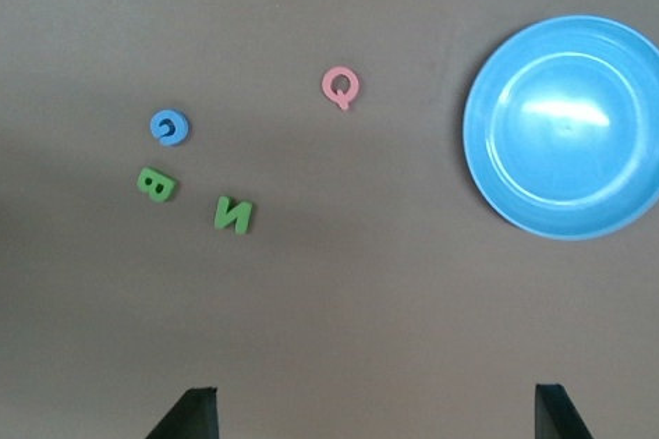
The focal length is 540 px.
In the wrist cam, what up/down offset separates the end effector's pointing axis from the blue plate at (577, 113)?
up 9.9 centimeters
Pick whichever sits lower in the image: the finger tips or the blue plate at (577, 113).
the finger tips
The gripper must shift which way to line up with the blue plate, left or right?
right
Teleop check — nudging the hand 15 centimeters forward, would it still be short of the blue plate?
yes
